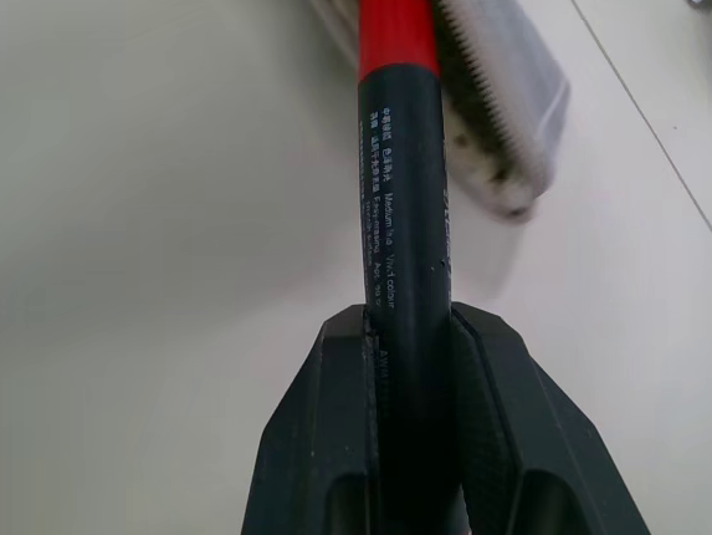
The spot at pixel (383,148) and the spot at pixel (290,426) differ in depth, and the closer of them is the spot at pixel (290,426).
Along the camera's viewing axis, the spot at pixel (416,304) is 8.3 cm out.
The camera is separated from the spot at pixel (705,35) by 30.7 cm.
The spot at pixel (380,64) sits 9.4 cm from the camera.
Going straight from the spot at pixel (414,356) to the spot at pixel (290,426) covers 2.6 cm.
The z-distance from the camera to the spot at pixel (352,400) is 6.3 cm.
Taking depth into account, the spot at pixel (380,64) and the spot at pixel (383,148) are 1.8 cm apart.
